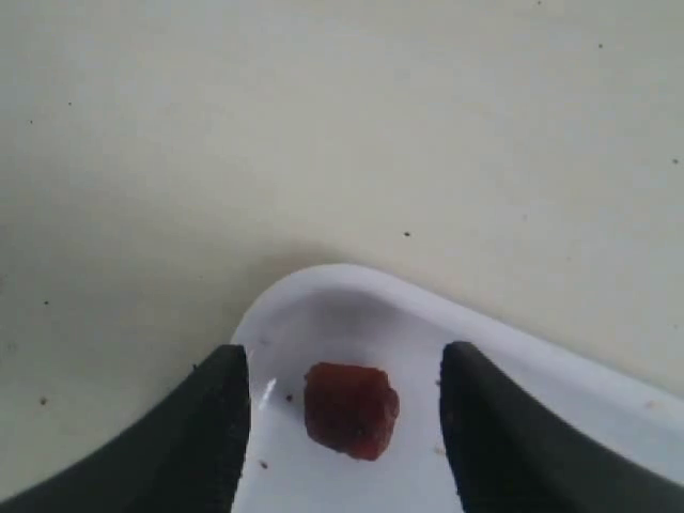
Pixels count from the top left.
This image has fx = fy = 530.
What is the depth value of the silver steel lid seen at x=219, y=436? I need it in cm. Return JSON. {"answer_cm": null}
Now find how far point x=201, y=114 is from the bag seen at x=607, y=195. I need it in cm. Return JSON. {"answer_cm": null}
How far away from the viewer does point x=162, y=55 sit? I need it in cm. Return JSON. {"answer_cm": 18}
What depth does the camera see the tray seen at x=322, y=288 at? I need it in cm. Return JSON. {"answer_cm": 15}
